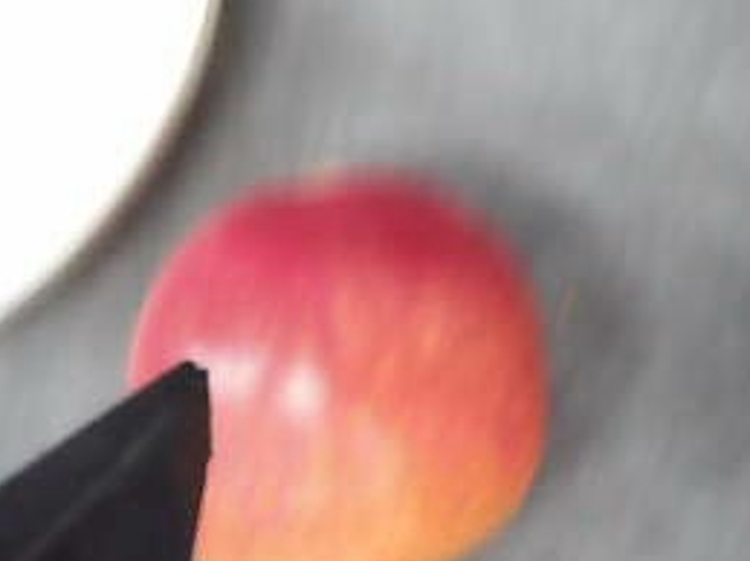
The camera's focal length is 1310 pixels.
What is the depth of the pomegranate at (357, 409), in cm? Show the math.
Physical span ≈ 7.1 cm
Endpoints: (184, 244), (488, 534)
Span in pixels = sqrt((488 - 184)^2 + (534 - 244)^2) = 420 px
Depth = focal length * physical span / span in pixels = 1310 * 7.1 / 420 = 22.1 cm
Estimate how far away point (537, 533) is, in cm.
26.0
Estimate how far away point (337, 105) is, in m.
0.31
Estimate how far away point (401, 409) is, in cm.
21.0
